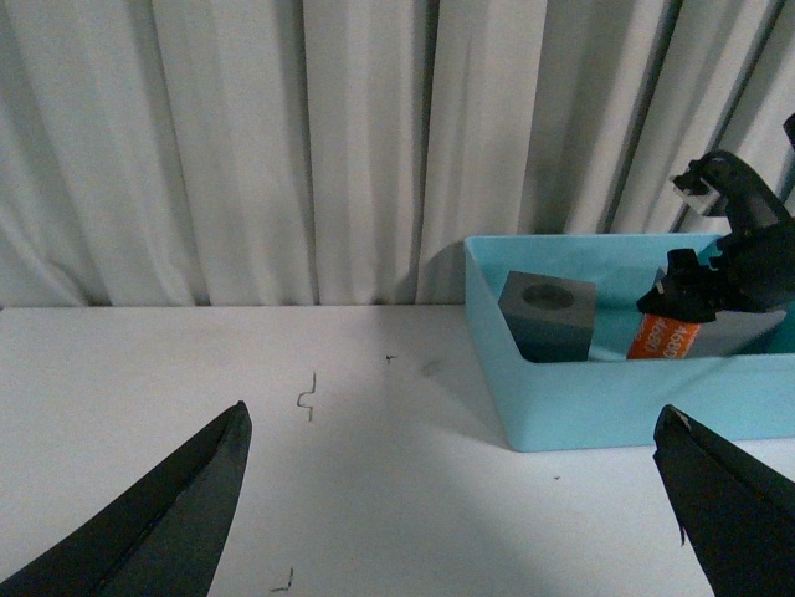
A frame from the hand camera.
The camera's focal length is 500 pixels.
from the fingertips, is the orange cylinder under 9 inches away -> Nope.
